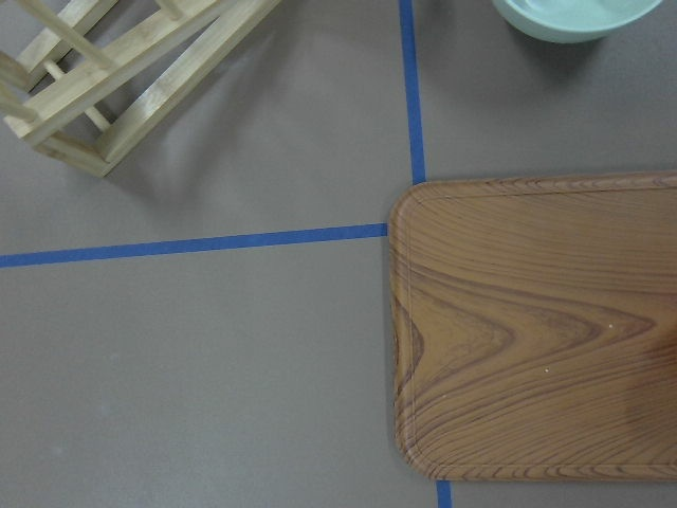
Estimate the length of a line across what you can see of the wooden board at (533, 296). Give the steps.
Real span ≈ 21.0 cm
Opposite edges: (533, 179), (533, 478)
Span in pixels = 478 − 179 = 299 px
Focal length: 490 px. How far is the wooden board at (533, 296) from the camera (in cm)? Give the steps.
Distance from the camera = focal length × real span ÷ span in pixels = 490 × 21.0 ÷ 299 = 34.4 cm
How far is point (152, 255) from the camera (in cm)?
38.9
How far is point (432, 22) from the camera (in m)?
0.38
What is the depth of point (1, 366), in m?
0.40
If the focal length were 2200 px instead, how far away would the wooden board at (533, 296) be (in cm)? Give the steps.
Distance from the camera = focal length × real span ÷ span in pixels = 2200 × 21.0 ÷ 299 = 154.5 cm
